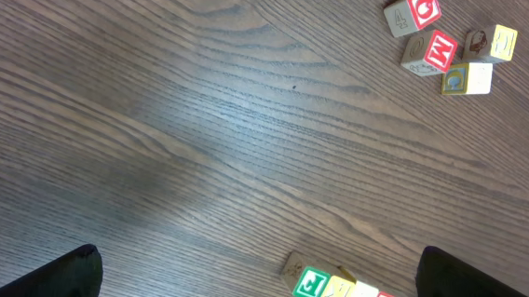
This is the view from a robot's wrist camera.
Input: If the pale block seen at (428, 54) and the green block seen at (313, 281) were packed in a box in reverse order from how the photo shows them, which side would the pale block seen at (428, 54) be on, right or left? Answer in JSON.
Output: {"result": "left"}
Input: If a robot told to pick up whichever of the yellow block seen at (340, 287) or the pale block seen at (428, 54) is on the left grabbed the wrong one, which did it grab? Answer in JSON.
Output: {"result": "the pale block"}
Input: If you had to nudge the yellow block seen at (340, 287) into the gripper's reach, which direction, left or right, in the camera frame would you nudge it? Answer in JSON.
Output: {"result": "left"}
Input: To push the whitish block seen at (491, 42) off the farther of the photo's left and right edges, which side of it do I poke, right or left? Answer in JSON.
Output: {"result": "right"}
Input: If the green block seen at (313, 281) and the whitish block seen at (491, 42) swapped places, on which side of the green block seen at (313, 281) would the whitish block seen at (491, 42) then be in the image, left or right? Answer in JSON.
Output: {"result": "left"}
